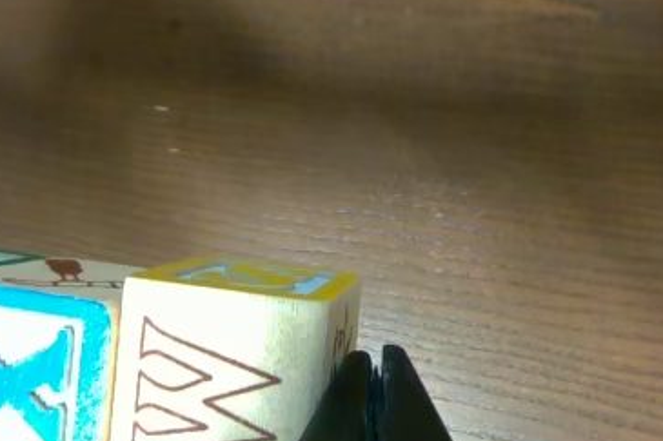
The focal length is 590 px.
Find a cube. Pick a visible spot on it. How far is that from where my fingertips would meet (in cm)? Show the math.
Where the fingertips would meet: pixel (358, 399), depth ≈ 9.5 cm
Cube: pixel (238, 331), depth ≈ 8.1 cm
Forward = object depth − fingertip depth = 8.1 − 9.5 = -1.4 cm
Right of the fingertips ≈ -1.6 cm
Down from the fingertips ≈ -1.4 cm
Straight-line distance = √(forward² + right² + down²) = √((-1.4)² + (-1.6)² + (-1.4)²) = 2.5 cm
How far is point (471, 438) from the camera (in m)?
0.201
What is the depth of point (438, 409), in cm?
20.4
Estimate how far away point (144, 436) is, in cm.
8.2
